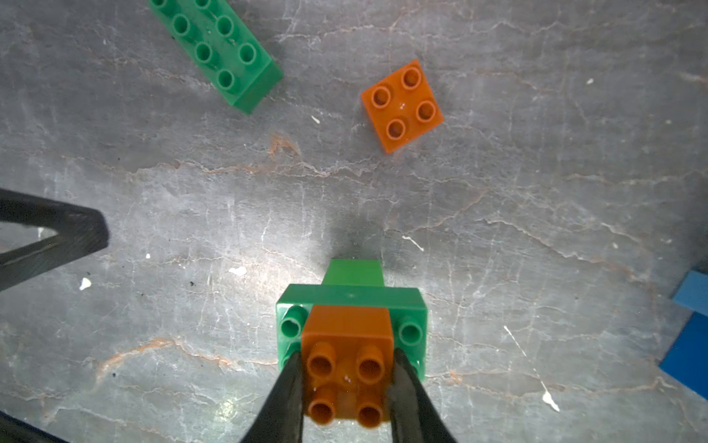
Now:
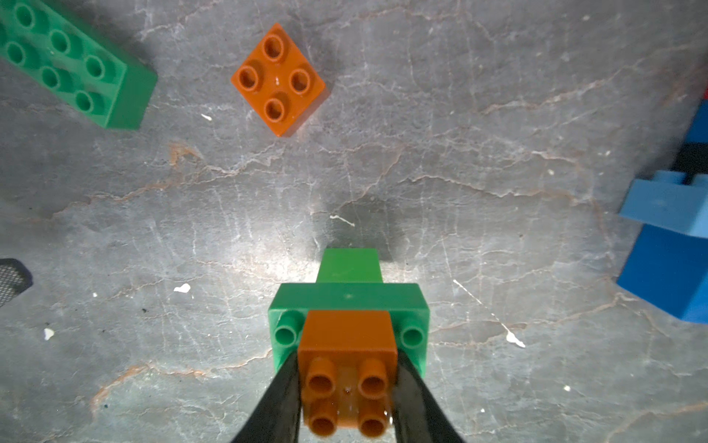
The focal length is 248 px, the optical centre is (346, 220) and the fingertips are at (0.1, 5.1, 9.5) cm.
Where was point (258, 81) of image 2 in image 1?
[389, 102]
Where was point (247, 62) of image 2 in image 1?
[381, 83]
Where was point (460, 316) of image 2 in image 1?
[502, 364]
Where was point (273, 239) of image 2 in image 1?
[342, 245]
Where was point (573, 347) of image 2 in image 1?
[606, 422]
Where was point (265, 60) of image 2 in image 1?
[398, 86]
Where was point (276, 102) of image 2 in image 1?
[399, 123]
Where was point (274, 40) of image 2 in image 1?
[413, 72]
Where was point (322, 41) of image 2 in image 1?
[438, 83]
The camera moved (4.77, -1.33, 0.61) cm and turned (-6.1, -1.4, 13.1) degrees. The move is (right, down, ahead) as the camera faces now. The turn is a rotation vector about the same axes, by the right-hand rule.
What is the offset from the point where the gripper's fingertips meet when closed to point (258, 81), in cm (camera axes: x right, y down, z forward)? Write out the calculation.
Same point in image 1: (389, 102)
Lens distortion: small
Corrected for the turn = (389, 102) rotated by (6.1, 1.4, -13.1) degrees = (365, 59)
Disparity in x = 365 − 258 = 107 px
Pixels from centre = 365 − 346 = 19 px
Depth = (focal length × move right − pixels from centre × move ahead) ÷ disparity = (248 × 4.77 − 19 × 0.61) ÷ 107 = (1182.96 − 11.59) ÷ 107 = 1171.37 ÷ 107 = 10.9 cm
Right of the camera ≈ -3.9 cm
Down from the camera ≈ -5.7 cm
From the fingertips = (right, down, depth) − fingertips = (-3.9, -5.7, 10.9) − (0.1, 5.1, 9.5) = (-4.0, -10.8, 1.4) cm
Between the fingers? no
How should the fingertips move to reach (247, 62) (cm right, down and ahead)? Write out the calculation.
Same point in image 1: (381, 83)
Lens distortion: small
Corrected for the turn = (381, 83) rotated by (6.1, 1.4, -13.1) degrees = (352, 40)
Disparity in x = 352 − 247 = 105 px
Pixels from centre = 352 − 346 = 6 px
Depth = (focal length × move right − pixels from centre × move ahead) ÷ disparity = (248 × 4.77 − 6 × 0.61) ÷ 105 = (1182.96 − 3.66) ÷ 105 = 1179.3 ÷ 105 = 11.2 cm
Right of the camera ≈ -4.5 cm
Down from the camera ≈ -6.7 cm
From the fingertips = (right, down, depth) − fingertips = (-4.5, -6.7, 11.2) − (0.1, 5.1, 9.5) = (-4.6, -11.8, 1.7) cm
Between the fingers? no
